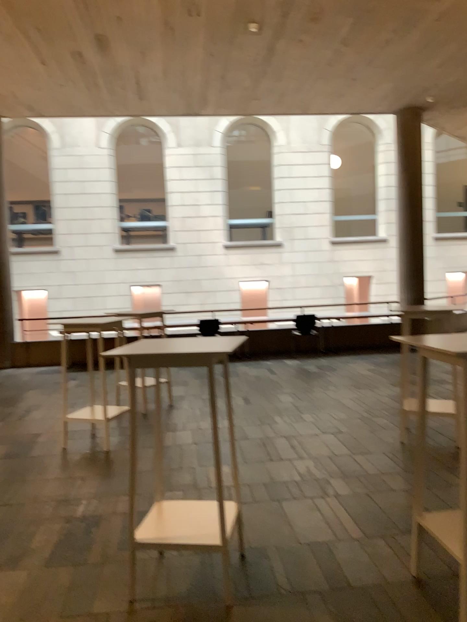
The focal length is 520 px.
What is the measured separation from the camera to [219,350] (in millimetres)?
2438

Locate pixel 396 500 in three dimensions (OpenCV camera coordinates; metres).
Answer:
(1.06, 1.26, 3.41)

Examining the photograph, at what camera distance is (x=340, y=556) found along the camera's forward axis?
2756 mm

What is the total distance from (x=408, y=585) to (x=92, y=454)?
9.43 ft

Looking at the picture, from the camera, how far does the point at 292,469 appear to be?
4016 mm

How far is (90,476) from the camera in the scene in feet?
13.1

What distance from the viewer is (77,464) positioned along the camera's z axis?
426 centimetres

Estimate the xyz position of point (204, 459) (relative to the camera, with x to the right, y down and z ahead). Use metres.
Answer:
(-0.25, 1.26, 4.37)

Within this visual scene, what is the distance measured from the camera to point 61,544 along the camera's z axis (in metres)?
2.98

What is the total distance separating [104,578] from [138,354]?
3.85 ft

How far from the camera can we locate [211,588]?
2494 millimetres

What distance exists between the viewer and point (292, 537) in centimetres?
298

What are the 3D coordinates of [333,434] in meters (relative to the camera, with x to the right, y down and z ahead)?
(0.90, 1.15, 4.75)

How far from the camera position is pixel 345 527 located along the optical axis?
3.07m

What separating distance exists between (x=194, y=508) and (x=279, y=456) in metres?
1.66
